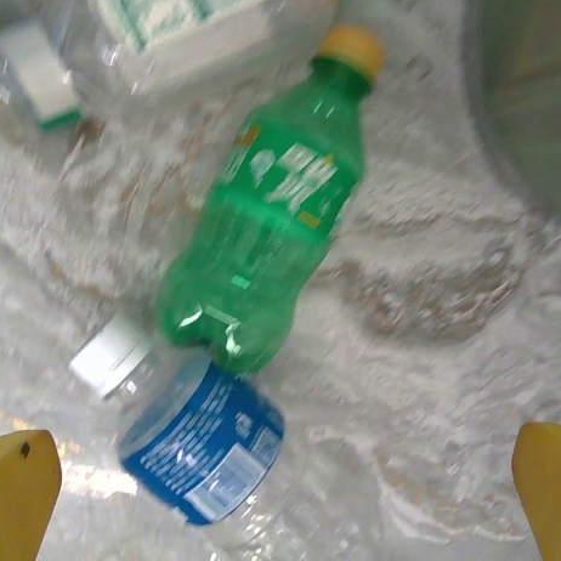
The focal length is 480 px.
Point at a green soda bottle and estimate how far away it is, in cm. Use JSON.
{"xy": [271, 226], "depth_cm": 19.2}
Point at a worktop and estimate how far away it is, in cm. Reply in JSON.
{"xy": [475, 379], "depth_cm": 28.7}
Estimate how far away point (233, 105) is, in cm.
24.2
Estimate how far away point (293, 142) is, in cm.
19.0
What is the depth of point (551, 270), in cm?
29.6
